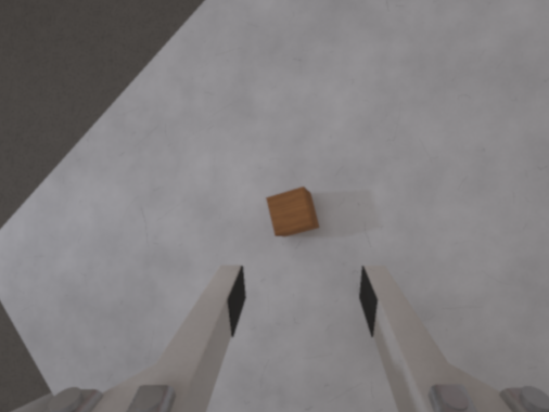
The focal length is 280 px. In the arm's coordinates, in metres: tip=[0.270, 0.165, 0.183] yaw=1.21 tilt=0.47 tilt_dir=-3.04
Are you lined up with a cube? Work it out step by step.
Cube: pixel (292, 211)
Where the gripper would land: (336, 261)
Error right in the picture ~ -0.029 m
Error up in the picture ~ 0.037 m
Picture right, in the arm's axes = (cos(yaw), sin(yaw)) = (cos(1.21), sin(1.21)) = (0.353, 0.936)
Picture up, in the arm's axes = (-sin(yaw), cos(yaw)) = (-0.936, 0.353)
Move = error right * picture right + error up * picture up = -0.029 * (0.353, 0.936) + 0.037 * (-0.936, 0.353) = (-0.045, -0.014) m
Goal = tip + move = (0.270, 0.165) + (-0.045, -0.014) = (0.225, 0.151) m
Distance to move = sqrt((-0.045)**2 + (-0.014)**2) = 0.047 m
Lined up (within 0.02 m)? 0.047 >= 0.02, so no
